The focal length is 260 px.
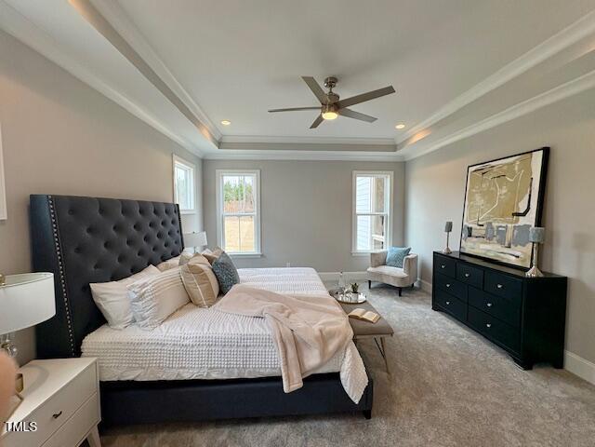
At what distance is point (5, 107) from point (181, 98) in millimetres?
1638

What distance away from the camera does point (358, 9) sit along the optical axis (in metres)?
1.69

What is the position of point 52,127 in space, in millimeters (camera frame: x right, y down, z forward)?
(-1655, -650, 1753)

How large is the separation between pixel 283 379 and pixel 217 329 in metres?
0.55

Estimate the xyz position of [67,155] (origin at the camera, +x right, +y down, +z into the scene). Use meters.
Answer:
(-1.67, -0.49, 1.88)

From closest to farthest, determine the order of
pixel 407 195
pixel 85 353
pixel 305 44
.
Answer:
pixel 85 353
pixel 305 44
pixel 407 195

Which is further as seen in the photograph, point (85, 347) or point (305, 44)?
point (305, 44)

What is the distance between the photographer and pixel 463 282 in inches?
125

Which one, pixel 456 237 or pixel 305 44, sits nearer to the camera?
pixel 305 44

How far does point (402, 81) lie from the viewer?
8.60 feet

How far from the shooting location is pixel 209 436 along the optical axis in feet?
5.60

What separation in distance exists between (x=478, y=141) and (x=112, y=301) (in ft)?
14.4

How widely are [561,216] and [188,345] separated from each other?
3405 mm

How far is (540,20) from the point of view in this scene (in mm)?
1754

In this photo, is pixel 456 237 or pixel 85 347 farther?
pixel 456 237

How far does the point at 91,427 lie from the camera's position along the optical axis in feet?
4.94

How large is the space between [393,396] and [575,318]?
1823mm

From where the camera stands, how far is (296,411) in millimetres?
1773

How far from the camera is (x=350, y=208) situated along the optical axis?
17.3ft

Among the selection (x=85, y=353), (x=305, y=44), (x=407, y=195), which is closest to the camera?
(x=85, y=353)

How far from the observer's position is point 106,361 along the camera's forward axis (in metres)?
1.67

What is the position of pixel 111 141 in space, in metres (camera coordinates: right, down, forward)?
(-1.69, -0.74, 2.35)

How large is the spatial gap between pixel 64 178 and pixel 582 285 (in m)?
4.29
